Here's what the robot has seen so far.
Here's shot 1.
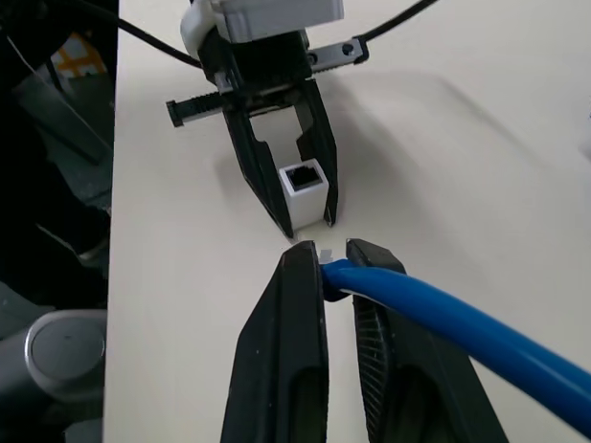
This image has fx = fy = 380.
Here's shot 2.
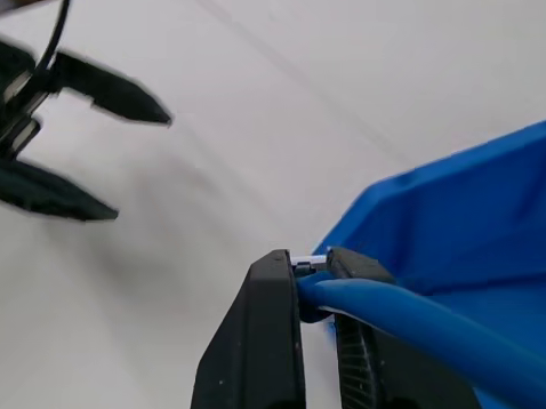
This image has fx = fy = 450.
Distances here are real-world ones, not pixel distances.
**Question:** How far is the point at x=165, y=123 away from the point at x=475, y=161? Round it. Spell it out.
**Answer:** nineteen centimetres

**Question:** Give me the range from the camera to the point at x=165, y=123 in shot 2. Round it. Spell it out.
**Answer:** twenty-nine centimetres

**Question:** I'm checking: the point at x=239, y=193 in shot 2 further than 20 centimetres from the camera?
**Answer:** yes

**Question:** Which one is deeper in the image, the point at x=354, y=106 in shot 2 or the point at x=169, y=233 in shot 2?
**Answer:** the point at x=354, y=106 in shot 2

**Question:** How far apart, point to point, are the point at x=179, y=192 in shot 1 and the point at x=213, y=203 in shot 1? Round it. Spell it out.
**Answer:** three centimetres

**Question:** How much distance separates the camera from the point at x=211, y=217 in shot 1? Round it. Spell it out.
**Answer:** twenty-two centimetres

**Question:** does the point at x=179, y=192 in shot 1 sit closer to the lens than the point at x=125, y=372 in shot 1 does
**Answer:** no

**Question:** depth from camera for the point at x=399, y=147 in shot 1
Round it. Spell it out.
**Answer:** twenty-three centimetres

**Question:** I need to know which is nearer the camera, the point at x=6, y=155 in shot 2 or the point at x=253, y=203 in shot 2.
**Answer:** the point at x=6, y=155 in shot 2

